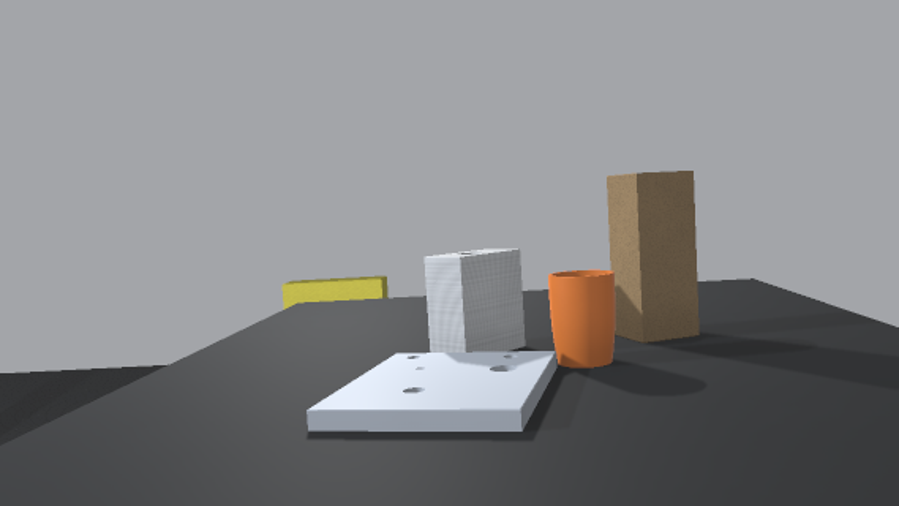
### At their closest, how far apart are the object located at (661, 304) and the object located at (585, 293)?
Roughly 5 cm

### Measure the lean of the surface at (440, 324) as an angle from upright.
Roughly 0 deg

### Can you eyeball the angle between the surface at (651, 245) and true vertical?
Roughly 0 deg

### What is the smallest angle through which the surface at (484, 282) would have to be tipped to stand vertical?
Roughly 0 deg

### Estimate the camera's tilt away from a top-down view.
Roughly 86 deg

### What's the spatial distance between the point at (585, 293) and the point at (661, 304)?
Roughly 11 cm

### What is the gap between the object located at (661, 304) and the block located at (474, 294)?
Roughly 8 cm

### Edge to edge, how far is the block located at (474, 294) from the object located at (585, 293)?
Roughly 5 cm

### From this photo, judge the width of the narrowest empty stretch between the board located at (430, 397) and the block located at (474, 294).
Roughly 2 cm

